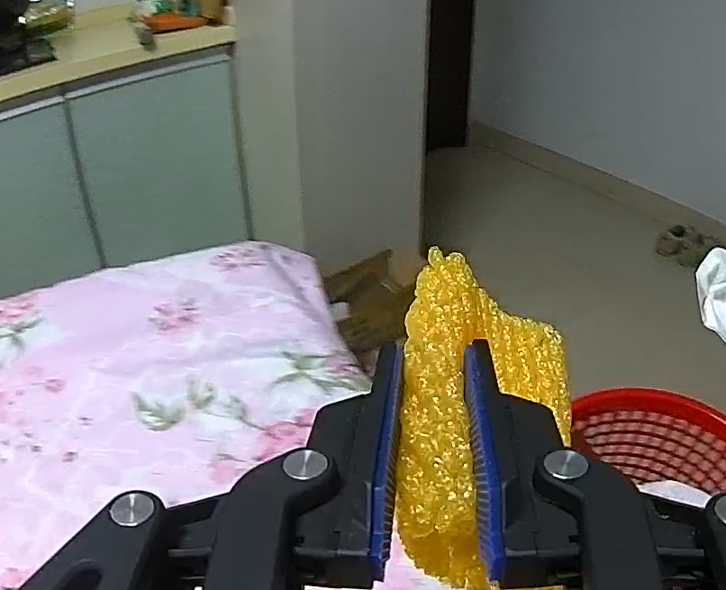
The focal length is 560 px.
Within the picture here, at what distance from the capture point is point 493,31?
2182 mm

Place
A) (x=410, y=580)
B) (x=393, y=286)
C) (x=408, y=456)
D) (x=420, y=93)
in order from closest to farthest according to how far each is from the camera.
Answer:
(x=408, y=456), (x=410, y=580), (x=420, y=93), (x=393, y=286)

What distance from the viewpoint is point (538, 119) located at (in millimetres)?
2215

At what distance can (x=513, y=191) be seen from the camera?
2117mm

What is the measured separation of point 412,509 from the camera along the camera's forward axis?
0.331 feet

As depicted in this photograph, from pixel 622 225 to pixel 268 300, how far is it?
1.758 m

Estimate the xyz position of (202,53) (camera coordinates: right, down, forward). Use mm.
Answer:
(-355, -500, 1069)

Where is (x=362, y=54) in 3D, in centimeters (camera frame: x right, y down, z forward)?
(-0.8, -45.9, 99.8)

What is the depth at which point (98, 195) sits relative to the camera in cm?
108.8

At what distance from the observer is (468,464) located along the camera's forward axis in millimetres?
102

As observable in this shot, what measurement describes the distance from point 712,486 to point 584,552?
40.3cm

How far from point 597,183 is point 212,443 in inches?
82.42

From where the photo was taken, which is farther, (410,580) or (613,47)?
(613,47)

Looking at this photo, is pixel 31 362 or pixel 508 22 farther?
pixel 508 22

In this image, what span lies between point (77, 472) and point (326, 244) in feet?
2.984

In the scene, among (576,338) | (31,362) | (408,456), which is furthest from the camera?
(576,338)

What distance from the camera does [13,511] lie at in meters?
0.288

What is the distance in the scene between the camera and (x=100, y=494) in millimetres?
308

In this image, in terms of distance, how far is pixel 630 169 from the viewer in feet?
6.399

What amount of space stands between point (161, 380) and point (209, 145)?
92.2cm

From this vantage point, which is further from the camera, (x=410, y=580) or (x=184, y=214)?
(x=184, y=214)

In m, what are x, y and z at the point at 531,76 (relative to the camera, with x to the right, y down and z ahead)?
(0.705, -0.917, 2.132)

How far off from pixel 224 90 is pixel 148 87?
18.0cm
